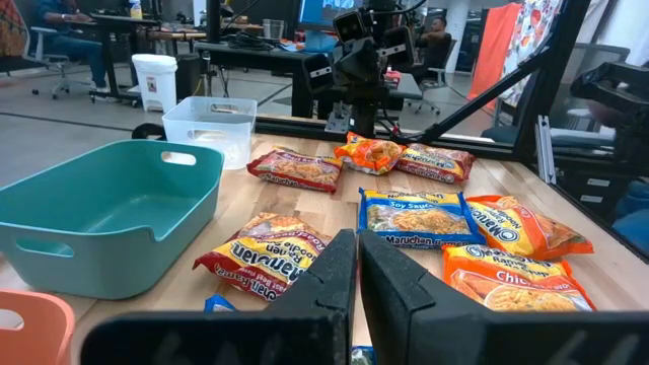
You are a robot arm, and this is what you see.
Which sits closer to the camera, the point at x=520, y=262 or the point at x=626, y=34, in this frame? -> That would be the point at x=520, y=262.
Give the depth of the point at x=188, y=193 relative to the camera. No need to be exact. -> Roughly 436 mm.
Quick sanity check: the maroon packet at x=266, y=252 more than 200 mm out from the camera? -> yes
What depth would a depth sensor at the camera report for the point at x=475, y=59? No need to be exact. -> That's 4760 mm.
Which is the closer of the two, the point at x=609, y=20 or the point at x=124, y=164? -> Looks like the point at x=124, y=164.
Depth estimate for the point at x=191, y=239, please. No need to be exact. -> Estimated at 352 mm.
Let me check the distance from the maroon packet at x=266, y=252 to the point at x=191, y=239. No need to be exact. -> About 101 mm, straight-line.
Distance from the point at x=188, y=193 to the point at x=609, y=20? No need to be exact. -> roughly 3167 mm
